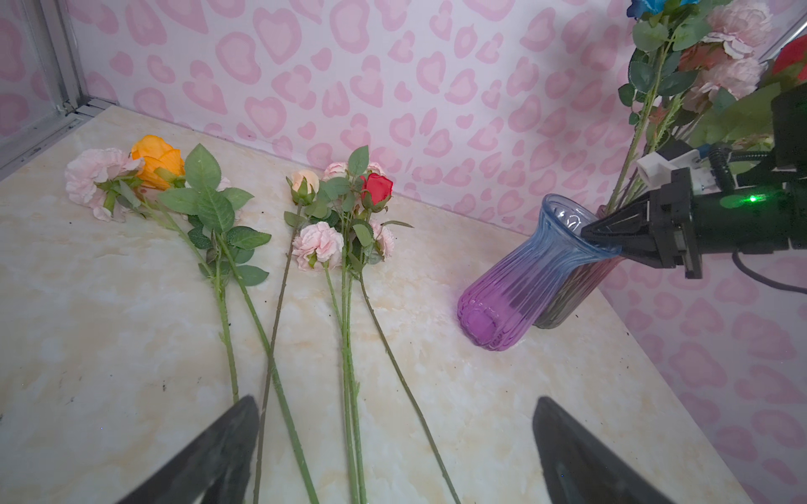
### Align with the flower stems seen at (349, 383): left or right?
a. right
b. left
b

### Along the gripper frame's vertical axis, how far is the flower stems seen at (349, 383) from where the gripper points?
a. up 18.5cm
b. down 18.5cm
b

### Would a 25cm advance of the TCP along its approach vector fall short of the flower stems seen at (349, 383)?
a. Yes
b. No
b

